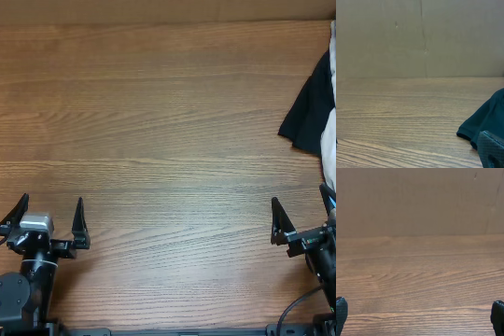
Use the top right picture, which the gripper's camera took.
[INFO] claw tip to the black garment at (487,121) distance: 11.9 in
